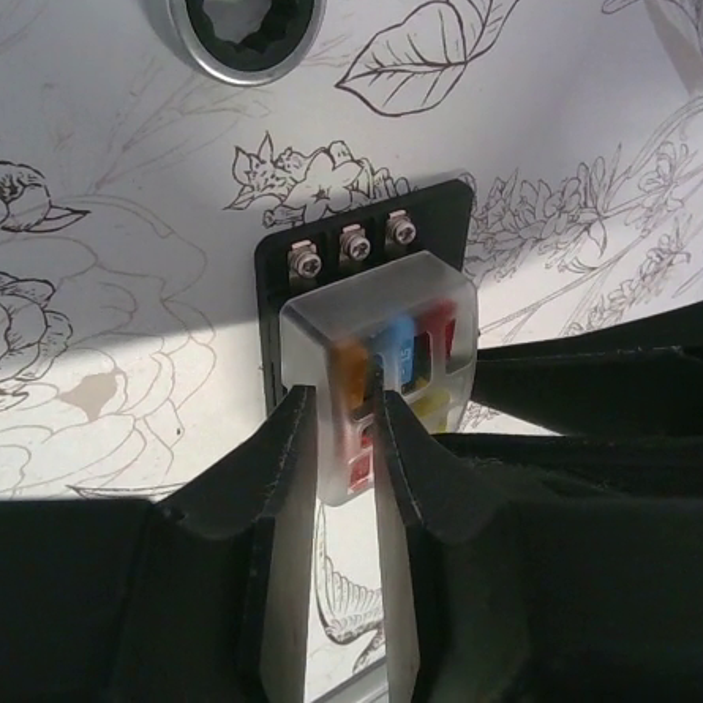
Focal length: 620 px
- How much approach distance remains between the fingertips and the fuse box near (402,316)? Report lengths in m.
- Close to 0.018m.
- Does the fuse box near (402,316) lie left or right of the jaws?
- The fuse box near (402,316)? right.
